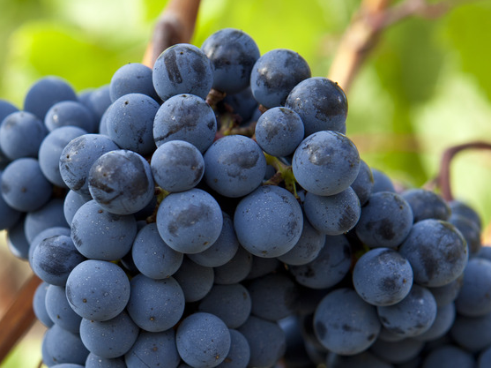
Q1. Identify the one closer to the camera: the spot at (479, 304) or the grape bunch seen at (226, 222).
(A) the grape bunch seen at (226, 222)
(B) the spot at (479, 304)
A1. A

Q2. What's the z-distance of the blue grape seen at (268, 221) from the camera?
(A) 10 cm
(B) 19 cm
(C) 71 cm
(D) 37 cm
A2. B

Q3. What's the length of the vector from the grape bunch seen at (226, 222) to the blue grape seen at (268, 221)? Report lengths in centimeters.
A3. 1 cm

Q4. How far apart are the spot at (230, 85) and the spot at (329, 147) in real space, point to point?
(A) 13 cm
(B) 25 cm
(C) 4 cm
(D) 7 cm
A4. C

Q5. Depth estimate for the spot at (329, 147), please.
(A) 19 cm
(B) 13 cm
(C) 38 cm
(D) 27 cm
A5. A

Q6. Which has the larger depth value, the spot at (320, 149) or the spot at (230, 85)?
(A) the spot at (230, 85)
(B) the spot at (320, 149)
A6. A

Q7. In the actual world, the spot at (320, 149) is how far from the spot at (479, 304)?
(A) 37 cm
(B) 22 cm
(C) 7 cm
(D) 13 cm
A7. C

